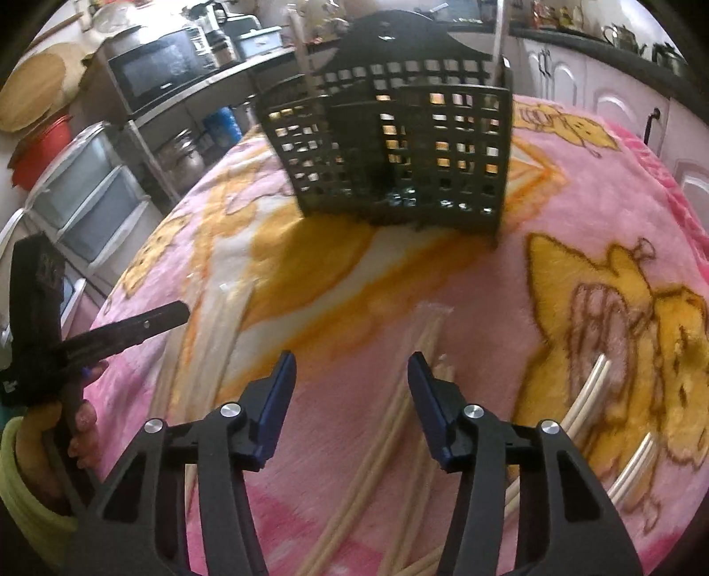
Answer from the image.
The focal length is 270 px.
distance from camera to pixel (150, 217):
71.5 cm
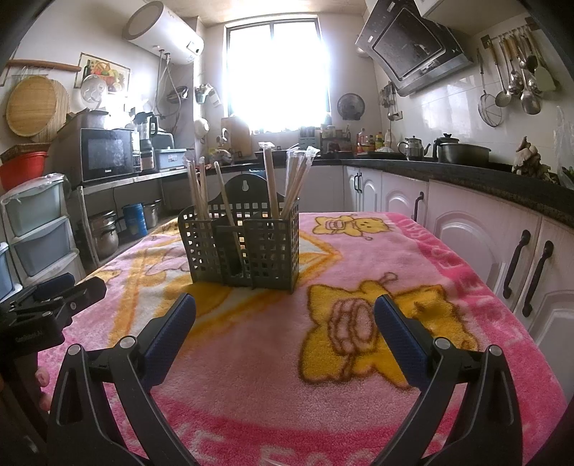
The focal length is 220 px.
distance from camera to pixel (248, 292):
31.1 cm
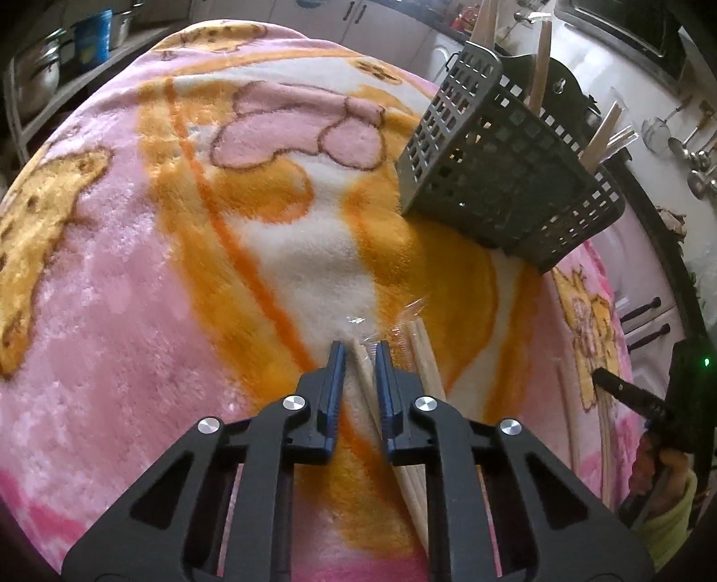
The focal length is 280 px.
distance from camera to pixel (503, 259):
21.0 cm
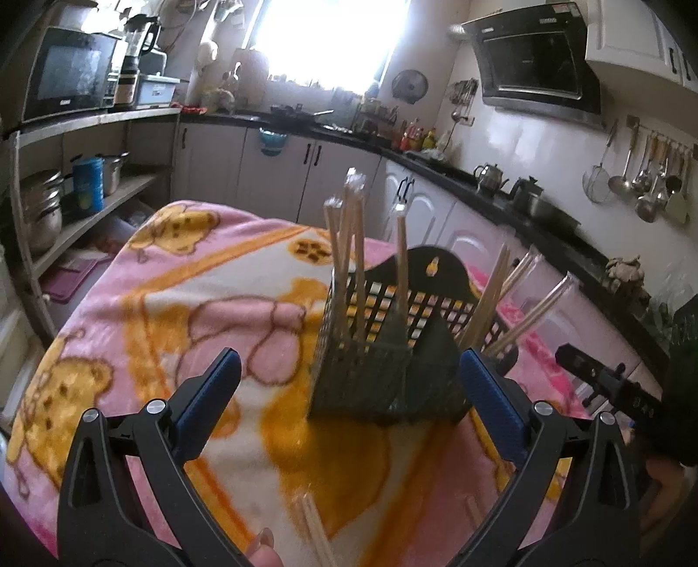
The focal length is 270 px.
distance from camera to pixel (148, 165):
119.1 cm
